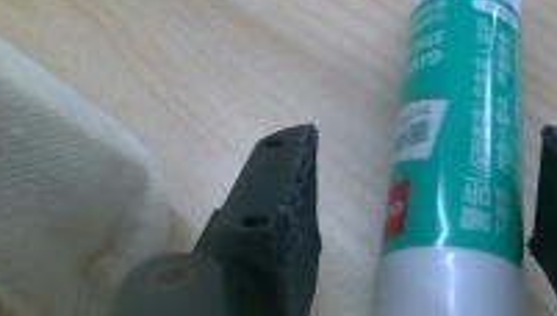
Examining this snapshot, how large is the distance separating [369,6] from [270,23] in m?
0.026

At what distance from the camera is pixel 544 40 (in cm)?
14.3

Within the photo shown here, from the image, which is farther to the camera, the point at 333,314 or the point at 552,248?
the point at 333,314

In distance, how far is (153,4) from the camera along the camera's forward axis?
0.163 metres

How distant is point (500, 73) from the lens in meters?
0.096

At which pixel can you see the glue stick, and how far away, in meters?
(455,181), 0.088 meters

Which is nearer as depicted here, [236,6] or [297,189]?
[297,189]

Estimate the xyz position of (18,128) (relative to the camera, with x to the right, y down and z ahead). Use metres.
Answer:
(-0.031, -0.004, 0.079)

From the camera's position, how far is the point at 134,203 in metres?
0.112

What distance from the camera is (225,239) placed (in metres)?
0.071

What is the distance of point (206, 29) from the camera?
157 millimetres

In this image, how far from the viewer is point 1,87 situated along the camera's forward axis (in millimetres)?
77

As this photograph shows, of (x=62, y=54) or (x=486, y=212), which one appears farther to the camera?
(x=62, y=54)

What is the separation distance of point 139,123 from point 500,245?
91 mm

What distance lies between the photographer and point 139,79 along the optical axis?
0.496 ft

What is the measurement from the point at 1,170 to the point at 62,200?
1.4cm

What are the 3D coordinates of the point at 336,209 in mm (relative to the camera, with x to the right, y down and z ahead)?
(13, 11, 129)

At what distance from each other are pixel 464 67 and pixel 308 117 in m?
0.051
